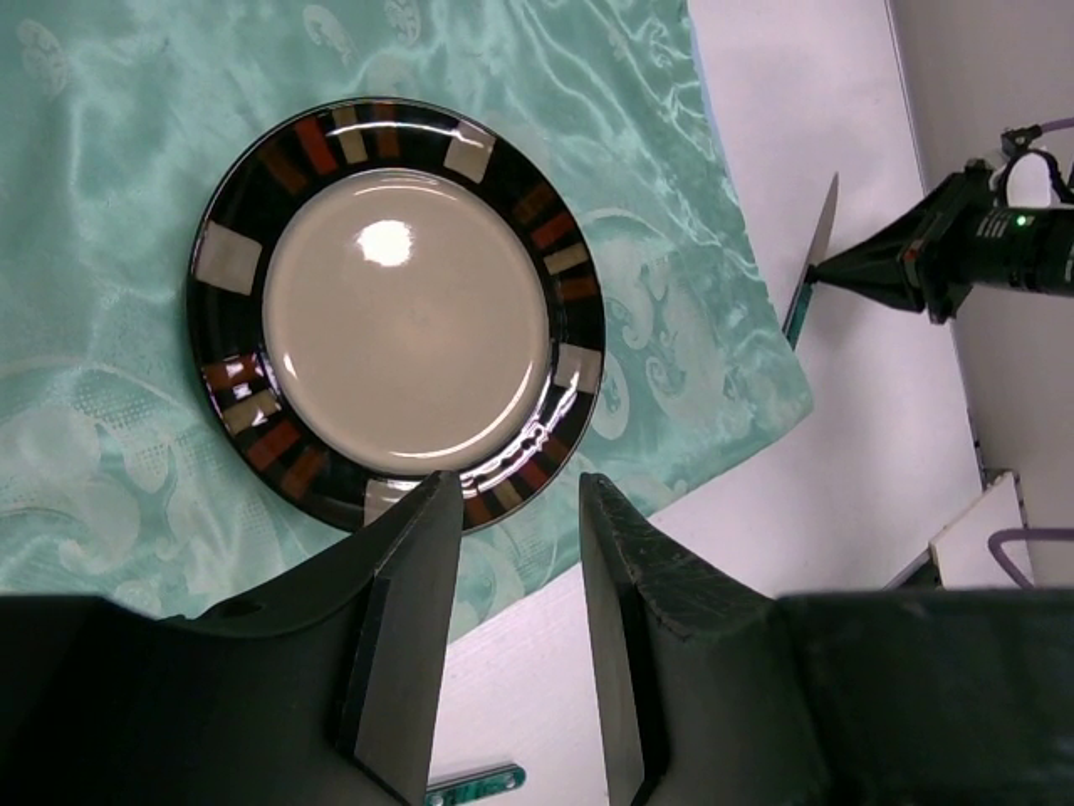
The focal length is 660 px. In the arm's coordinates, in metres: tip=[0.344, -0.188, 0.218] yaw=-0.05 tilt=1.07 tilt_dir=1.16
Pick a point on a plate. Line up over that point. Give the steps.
Plate: pixel (396, 306)
Where the gripper would land: (313, 474)
Error right in the picture ≈ 0.042 m
Error up in the picture ≈ 0.086 m
Picture right, in the arm's axes = (cos(yaw), sin(yaw)) = (cos(-0.05), sin(-0.05)) = (0.999, -0.050)
Picture up, in the arm's axes = (-sin(yaw), cos(yaw)) = (0.050, 0.999)
Move = error right * picture right + error up * picture up = 0.042 * (0.999, -0.050) + 0.086 * (0.050, 0.999) = (0.046, 0.084) m
Target = tip + move = (0.344, -0.188) + (0.046, 0.084) = (0.390, -0.104) m
Distance to move = sqrt(0.046^2 + 0.084^2) = 0.096 m
Lined up to begin with (within 0.02 m)? 0.096 >= 0.02, so no
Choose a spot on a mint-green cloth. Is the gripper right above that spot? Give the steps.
Mint-green cloth: pixel (131, 99)
Where the gripper would land: (313, 474)
Error right in the picture ≈ -0.079 m
Error up in the picture ≈ 0.161 m
Picture right, in the arm's axes = (cos(yaw), sin(yaw)) = (cos(-0.05), sin(-0.05)) = (0.999, -0.050)
Picture up, in the arm's axes = (-sin(yaw), cos(yaw)) = (0.050, 0.999)
Move = error right * picture right + error up * picture up = -0.079 * (0.999, -0.050) + 0.161 * (0.050, 0.999) = (-0.071, 0.165) m
Target = tip + move = (0.344, -0.188) + (-0.071, 0.165) = (0.273, -0.023) m
Distance to move = sqrt((-0.071)^2 + 0.165^2) = 0.180 m
Lined up (within 0.02 m)? 0.180 >= 0.02, so no
